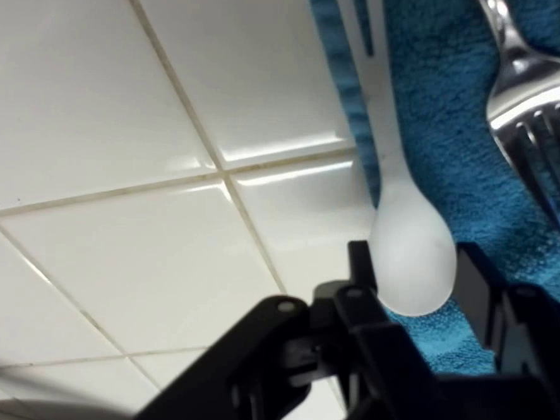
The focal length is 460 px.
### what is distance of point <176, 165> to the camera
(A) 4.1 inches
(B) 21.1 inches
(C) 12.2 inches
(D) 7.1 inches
(D)

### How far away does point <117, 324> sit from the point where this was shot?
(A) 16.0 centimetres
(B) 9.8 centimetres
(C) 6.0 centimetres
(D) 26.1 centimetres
(D)

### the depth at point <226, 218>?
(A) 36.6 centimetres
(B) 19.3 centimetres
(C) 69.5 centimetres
(B)

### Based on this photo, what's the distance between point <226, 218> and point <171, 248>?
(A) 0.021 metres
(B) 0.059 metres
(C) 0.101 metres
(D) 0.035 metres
(D)

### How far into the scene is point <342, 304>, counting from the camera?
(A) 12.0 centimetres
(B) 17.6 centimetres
(A)

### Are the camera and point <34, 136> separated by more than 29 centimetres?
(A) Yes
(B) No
(B)

